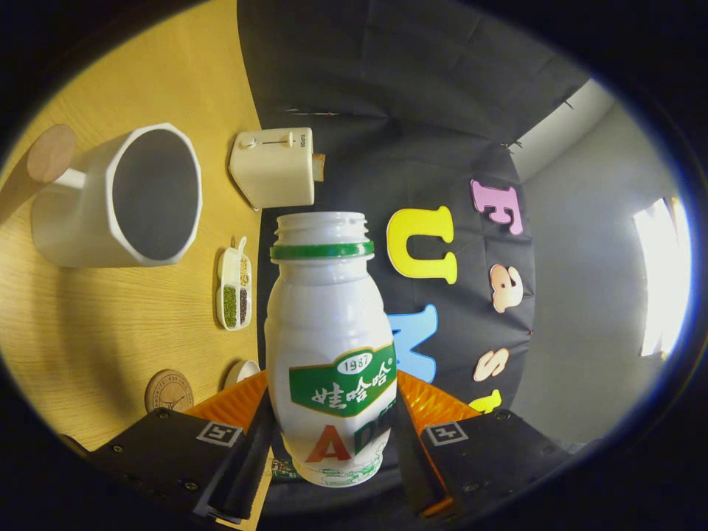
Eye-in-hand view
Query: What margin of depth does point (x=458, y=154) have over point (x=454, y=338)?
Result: Roughly 20.9cm farther from the camera.
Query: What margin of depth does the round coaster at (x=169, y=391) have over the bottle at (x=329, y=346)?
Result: Roughly 11.1cm farther from the camera.
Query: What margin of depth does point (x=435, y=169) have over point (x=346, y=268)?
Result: Roughly 101.1cm farther from the camera.
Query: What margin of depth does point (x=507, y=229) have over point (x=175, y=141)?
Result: Roughly 100.4cm farther from the camera.
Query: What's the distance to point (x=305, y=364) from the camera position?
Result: About 7.9cm from the camera.
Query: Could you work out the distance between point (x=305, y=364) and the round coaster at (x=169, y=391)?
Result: Roughly 27.2cm.
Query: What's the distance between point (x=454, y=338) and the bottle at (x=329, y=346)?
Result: My estimate is 101.7cm.
